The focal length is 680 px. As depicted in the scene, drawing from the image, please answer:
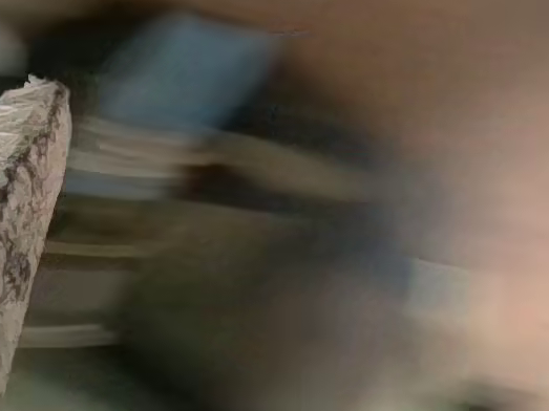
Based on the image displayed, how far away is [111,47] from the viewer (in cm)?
35.1

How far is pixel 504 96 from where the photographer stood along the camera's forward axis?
0.983 feet

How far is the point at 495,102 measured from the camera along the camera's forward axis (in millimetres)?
303

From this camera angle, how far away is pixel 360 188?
1.198 feet

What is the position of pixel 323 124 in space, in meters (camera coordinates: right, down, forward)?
(0.026, -0.042, 0.344)

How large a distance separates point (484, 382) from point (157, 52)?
0.30m

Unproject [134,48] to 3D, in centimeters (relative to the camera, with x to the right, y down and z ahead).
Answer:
(-7.3, -8.2, 34.5)

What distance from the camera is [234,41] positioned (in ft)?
1.07

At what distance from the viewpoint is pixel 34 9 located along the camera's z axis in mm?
354

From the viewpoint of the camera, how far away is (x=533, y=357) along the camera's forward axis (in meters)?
0.42

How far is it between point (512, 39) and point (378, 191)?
4.49 inches

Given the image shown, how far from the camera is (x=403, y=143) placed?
1.104ft

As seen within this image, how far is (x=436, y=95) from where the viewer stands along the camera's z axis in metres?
0.31

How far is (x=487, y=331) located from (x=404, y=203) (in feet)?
0.36

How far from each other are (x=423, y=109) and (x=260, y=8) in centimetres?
9.1

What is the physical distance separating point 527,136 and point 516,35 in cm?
5.4

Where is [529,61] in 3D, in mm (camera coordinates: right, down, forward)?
(109, -62, 283)
